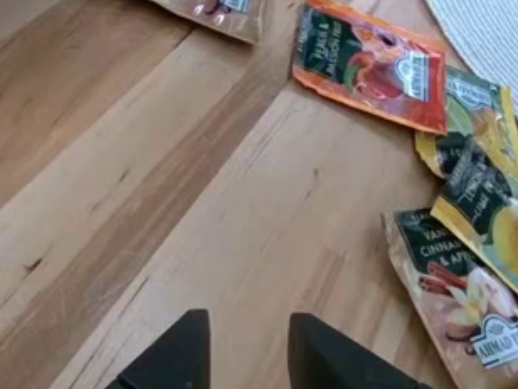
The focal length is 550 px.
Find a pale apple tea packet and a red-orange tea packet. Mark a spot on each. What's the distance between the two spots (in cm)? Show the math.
Pale apple tea packet: pixel (476, 319), depth ≈ 20.0 cm
Red-orange tea packet: pixel (370, 64), depth ≈ 24.7 cm
Offset in the image plane ≈ 11.2 cm
Depth offset = 24.7 - 20.0 = 4.7 cm
Total distance = sqrt(offset in the image plane^2 + depth offset^2) = sqrt(11.2^2 + 4.7^2) = 12.1 cm
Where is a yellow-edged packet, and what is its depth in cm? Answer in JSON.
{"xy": [491, 206], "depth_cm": 22.8}
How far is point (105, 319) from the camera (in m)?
0.157
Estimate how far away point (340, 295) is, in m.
0.191
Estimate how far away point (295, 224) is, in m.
0.198
